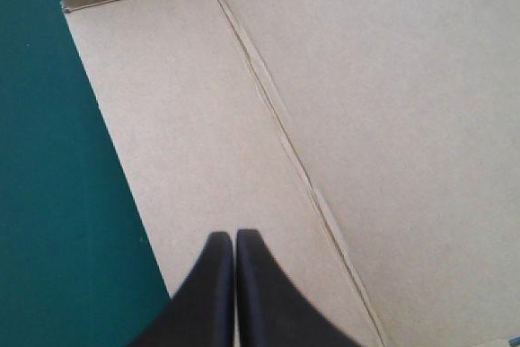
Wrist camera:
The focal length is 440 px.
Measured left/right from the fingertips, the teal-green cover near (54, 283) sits 123 millimetres to the left.
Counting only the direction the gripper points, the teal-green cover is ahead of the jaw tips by 161 millimetres.
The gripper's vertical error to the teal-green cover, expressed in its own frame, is 130 millimetres down.
